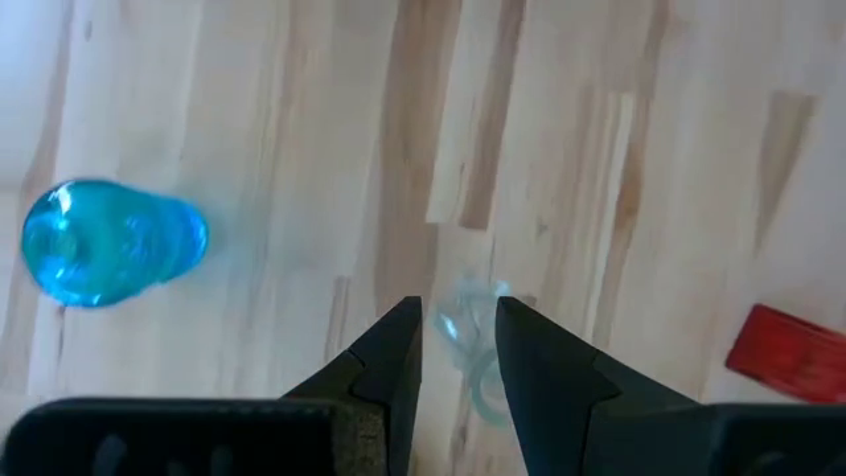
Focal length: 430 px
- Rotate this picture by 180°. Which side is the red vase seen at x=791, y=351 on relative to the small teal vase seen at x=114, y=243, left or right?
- left
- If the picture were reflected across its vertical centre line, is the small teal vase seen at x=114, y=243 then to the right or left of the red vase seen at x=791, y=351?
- right
